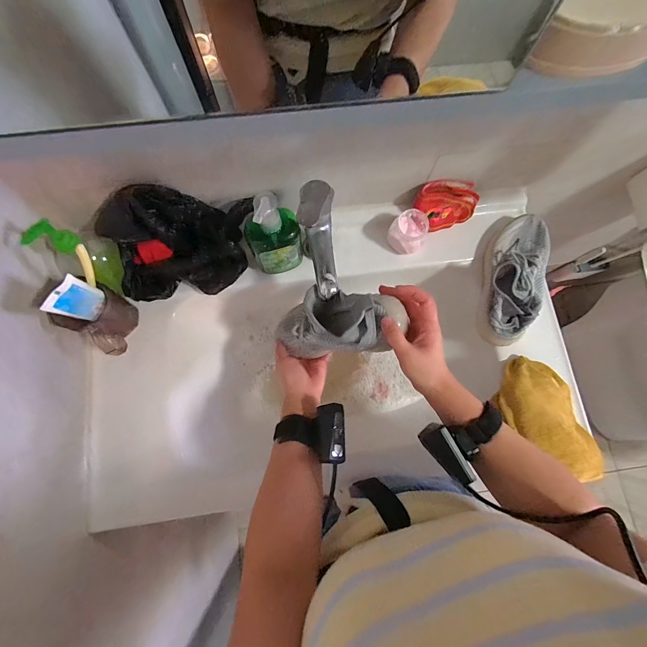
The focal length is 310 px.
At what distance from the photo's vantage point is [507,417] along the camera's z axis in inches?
19.28

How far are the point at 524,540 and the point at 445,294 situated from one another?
42.2 cm

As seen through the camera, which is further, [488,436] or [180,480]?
[180,480]

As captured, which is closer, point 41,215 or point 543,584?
point 543,584

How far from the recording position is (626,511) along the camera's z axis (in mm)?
1184

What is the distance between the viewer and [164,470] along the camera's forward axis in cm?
48.9

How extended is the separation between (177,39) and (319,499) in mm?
1072

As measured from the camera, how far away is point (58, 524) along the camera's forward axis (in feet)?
1.370

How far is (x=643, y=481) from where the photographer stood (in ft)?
3.856

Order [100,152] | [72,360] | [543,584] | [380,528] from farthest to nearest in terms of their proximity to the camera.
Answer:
[72,360] > [100,152] > [380,528] > [543,584]

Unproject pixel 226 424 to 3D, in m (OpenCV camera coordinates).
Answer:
(-0.176, 0.184, 0.563)

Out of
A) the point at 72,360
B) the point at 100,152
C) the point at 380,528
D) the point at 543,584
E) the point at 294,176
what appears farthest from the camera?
the point at 294,176

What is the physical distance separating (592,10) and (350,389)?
544 mm

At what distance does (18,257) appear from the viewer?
16.09 inches

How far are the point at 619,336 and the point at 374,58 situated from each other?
1197 mm

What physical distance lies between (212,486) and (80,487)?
7.25 inches

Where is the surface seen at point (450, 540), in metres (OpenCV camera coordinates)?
(0.097, 0.166, 0.236)

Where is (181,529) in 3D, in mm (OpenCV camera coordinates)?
(-339, 492, 741)

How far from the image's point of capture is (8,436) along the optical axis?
367mm

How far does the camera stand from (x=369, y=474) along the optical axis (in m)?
0.496

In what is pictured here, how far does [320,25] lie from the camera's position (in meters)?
0.487

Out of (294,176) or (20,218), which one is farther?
(294,176)

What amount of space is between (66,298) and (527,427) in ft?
2.178
